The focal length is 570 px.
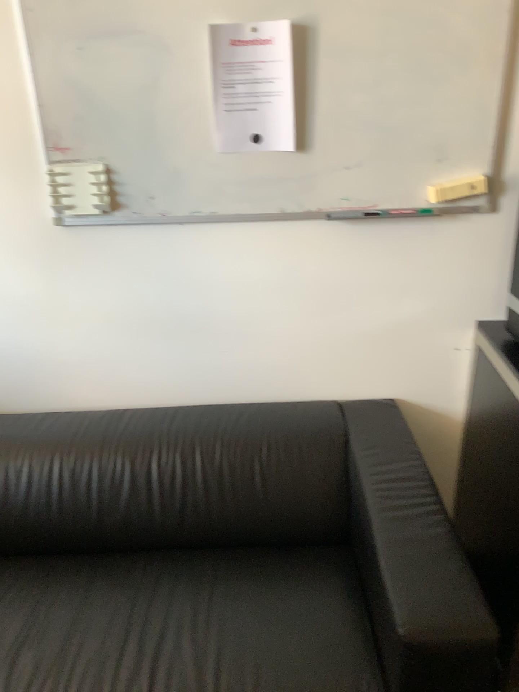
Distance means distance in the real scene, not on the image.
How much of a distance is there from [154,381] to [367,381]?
2.23 ft

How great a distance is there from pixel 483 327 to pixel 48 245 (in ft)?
4.25

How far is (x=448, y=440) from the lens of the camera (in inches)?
74.4

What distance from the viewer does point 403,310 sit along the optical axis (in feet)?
5.60

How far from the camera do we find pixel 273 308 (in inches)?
67.7

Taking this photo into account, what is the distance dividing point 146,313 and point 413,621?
1100 mm

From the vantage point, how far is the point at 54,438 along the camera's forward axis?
5.67 ft

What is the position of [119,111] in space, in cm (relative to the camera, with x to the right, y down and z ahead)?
(-36, -59, 148)

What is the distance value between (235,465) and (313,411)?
0.34m

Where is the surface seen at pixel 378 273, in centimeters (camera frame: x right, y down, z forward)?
(35, -19, 166)

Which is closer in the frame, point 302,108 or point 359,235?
point 302,108

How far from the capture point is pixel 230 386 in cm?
184

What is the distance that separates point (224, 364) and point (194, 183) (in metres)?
0.57

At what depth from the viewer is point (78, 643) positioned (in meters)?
1.31

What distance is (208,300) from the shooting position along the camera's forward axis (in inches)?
67.5

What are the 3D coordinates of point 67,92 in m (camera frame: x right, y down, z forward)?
(-0.49, -0.63, 1.47)

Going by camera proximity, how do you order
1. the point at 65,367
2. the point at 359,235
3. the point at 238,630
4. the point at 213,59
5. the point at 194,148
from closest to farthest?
the point at 238,630 → the point at 213,59 → the point at 194,148 → the point at 359,235 → the point at 65,367

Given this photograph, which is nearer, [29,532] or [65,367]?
[29,532]

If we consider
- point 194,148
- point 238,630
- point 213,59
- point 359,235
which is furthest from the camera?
point 359,235

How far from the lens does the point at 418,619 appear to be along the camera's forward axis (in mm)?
1079

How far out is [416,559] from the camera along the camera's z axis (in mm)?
1192

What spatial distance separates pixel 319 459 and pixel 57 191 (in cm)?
105

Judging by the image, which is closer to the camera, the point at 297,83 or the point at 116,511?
the point at 297,83
